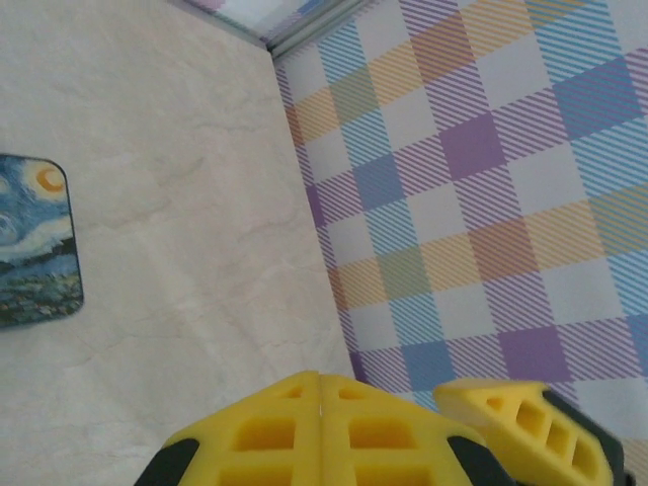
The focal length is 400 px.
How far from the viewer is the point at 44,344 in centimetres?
34.8

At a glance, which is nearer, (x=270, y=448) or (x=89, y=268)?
(x=270, y=448)

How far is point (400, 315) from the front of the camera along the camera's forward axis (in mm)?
744

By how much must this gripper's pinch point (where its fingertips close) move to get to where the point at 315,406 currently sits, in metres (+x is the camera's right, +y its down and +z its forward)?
(-0.001, -0.005, -0.020)

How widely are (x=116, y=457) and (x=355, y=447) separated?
39.8cm

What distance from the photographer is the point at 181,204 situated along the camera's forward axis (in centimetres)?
51.2

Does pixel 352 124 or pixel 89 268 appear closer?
pixel 89 268

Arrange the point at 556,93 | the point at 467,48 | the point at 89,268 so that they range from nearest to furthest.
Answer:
1. the point at 89,268
2. the point at 556,93
3. the point at 467,48

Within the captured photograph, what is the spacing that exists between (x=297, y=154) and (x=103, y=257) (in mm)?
508

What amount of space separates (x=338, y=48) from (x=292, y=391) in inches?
31.74

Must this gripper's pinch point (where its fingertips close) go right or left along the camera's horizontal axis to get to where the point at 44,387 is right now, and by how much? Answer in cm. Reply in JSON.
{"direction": "left", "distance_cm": 23.8}

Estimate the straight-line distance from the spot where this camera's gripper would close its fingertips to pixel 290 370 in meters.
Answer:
0.53

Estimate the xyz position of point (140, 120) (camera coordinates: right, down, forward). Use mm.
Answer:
(-221, -154, 492)

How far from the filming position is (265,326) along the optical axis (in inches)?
22.76

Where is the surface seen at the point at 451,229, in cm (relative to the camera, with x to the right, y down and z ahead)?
(22.9, -2.6, 68.4)

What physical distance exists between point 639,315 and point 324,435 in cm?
67.3

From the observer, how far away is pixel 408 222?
724mm

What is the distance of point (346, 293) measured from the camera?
0.80 m

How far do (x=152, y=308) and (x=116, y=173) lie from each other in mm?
157

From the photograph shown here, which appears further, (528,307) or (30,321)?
(528,307)

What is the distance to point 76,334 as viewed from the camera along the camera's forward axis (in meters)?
0.37

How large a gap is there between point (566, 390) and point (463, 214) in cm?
31.6

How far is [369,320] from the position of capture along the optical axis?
2.558 ft

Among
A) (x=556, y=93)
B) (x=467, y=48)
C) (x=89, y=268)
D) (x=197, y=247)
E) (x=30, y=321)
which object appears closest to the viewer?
(x=30, y=321)

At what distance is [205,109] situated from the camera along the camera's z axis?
0.59 meters

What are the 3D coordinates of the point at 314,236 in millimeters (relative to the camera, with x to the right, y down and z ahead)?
(-7, -15, 743)

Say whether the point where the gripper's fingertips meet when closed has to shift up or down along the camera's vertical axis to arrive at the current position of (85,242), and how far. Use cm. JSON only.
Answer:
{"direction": "up", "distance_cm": 3.7}
